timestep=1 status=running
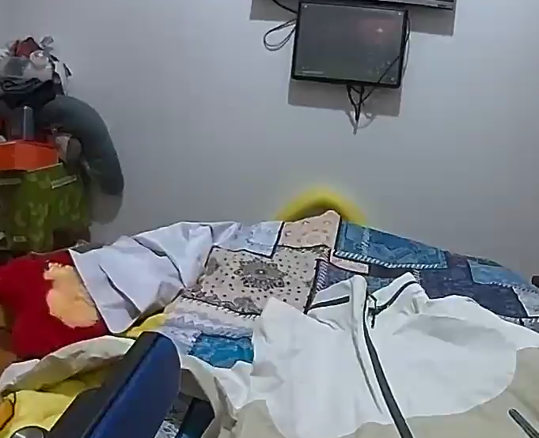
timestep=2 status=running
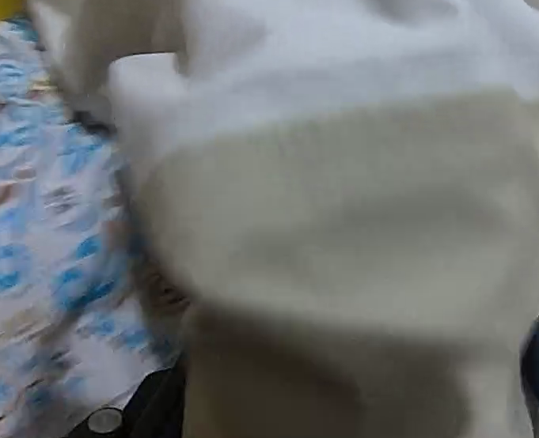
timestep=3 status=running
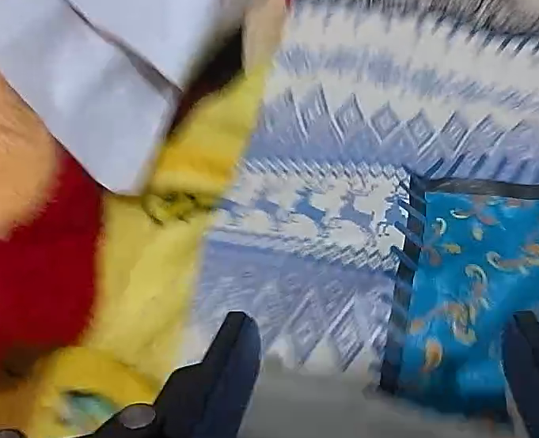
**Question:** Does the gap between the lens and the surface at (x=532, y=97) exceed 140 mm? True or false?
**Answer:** True

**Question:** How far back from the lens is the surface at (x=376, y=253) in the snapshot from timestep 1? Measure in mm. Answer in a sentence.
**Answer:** The surface at (x=376, y=253) in the snapshot from timestep 1 appears at a camera distance of 1093 mm.

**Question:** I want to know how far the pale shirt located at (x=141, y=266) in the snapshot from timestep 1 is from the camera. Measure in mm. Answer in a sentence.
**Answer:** The camera sees the pale shirt located at (x=141, y=266) in the snapshot from timestep 1 at a depth of 991 mm.

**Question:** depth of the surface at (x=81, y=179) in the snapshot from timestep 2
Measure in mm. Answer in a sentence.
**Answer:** The surface at (x=81, y=179) in the snapshot from timestep 2 lies at roughly 158 mm from the camera.

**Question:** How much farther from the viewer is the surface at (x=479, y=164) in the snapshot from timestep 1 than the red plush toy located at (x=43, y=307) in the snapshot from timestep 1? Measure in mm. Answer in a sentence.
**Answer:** The surface at (x=479, y=164) in the snapshot from timestep 1 is more remote from the camera than the red plush toy located at (x=43, y=307) in the snapshot from timestep 1 by 977 mm.

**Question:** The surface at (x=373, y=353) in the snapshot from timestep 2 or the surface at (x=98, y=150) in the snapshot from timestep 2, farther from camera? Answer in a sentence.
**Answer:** Checking the surface at (x=373, y=353) in the snapshot from timestep 2 against the surface at (x=98, y=150) in the snapshot from timestep 2, the farther from the camera turns out to be the surface at (x=98, y=150) in the snapshot from timestep 2.

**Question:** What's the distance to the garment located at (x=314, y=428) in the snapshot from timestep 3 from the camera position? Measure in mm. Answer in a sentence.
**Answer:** Along the camera's viewing axis, the garment located at (x=314, y=428) in the snapshot from timestep 3 is 177 mm out.

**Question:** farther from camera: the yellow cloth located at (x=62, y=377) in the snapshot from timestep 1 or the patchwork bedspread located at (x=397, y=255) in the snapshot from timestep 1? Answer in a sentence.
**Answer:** Between the yellow cloth located at (x=62, y=377) in the snapshot from timestep 1 and the patchwork bedspread located at (x=397, y=255) in the snapshot from timestep 1, the object deeper in the scene is the patchwork bedspread.

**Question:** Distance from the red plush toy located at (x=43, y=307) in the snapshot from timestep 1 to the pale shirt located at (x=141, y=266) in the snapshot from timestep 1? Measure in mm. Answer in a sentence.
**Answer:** The real-world distance between the pale shirt located at (x=141, y=266) in the snapshot from timestep 1 and the red plush toy located at (x=43, y=307) in the snapshot from timestep 1 is approximately 261 mm.

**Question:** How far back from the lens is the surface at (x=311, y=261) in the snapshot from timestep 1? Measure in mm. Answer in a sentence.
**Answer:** The surface at (x=311, y=261) in the snapshot from timestep 1 lies at roughly 1045 mm from the camera.

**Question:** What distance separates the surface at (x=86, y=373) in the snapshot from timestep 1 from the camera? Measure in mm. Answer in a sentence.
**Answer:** Seen from the camera, the surface at (x=86, y=373) in the snapshot from timestep 1 lies at a depth of 584 mm.

